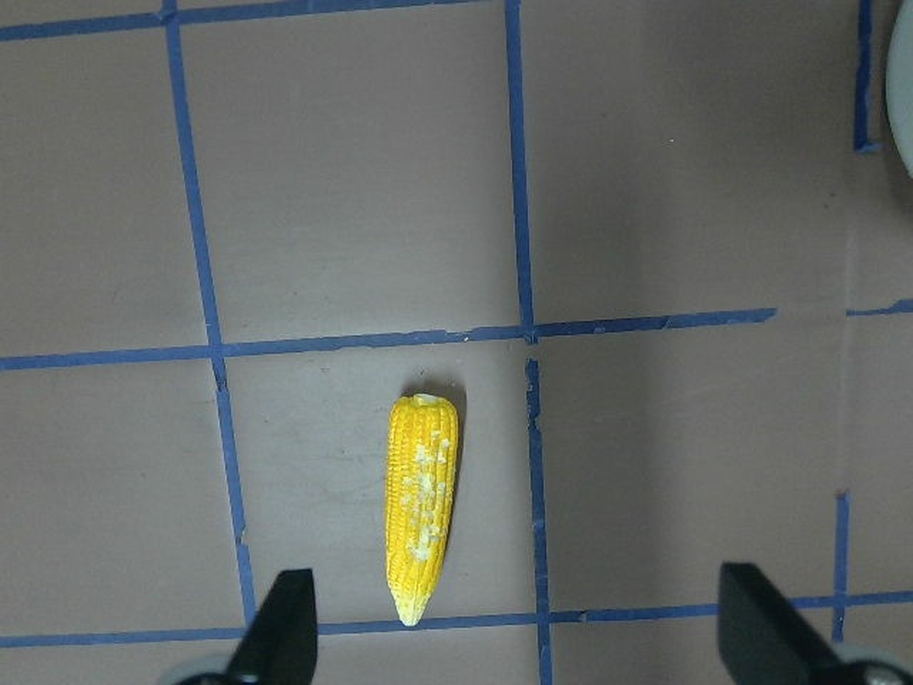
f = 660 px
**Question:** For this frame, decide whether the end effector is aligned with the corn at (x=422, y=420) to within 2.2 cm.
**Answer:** no

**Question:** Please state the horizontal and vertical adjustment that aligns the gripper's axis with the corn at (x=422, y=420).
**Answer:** left 3.9 cm and down 2.8 cm

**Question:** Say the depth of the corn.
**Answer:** 46.7 cm

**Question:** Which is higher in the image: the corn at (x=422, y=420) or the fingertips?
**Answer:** the corn at (x=422, y=420)

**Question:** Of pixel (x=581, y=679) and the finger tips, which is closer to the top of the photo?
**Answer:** the finger tips

